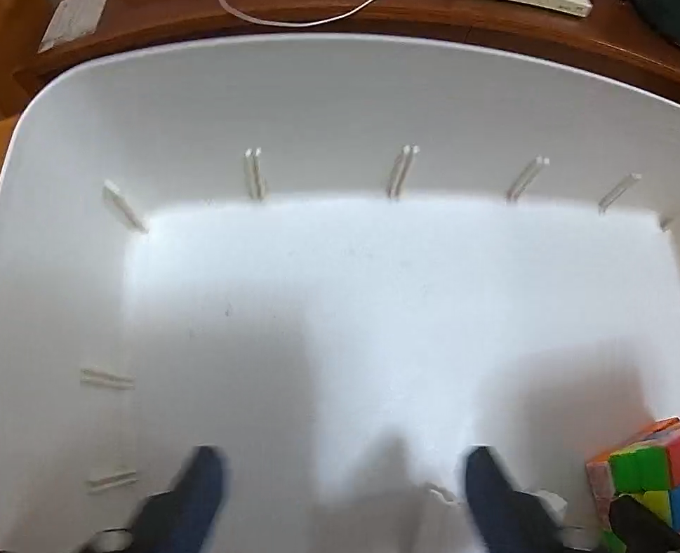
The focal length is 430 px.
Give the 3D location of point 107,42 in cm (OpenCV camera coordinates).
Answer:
(-39.4, -42.4, 59.0)

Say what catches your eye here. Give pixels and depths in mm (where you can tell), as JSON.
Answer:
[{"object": "white cable", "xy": [292, 24]}, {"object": "white bin", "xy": [267, 57], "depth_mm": 111}]

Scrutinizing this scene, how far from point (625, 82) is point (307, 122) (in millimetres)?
1077

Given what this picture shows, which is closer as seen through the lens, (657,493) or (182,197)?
(657,493)

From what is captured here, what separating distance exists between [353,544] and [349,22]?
76.3 centimetres

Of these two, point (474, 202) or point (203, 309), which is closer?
point (203, 309)

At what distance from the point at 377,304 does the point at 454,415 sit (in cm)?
5.4

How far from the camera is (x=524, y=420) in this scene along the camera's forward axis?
161 millimetres

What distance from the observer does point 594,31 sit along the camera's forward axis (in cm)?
70.6

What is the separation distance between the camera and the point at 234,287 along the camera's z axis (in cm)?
16.7

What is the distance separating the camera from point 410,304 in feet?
0.564

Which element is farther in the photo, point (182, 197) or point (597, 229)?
point (597, 229)

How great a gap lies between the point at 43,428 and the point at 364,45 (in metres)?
0.138

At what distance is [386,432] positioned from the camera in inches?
6.11

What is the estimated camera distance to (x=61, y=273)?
0.372 ft

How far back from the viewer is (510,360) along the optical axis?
6.64 inches

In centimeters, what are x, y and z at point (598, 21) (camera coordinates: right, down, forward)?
(57.2, -60.9, 72.7)

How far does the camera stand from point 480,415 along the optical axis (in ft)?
0.526
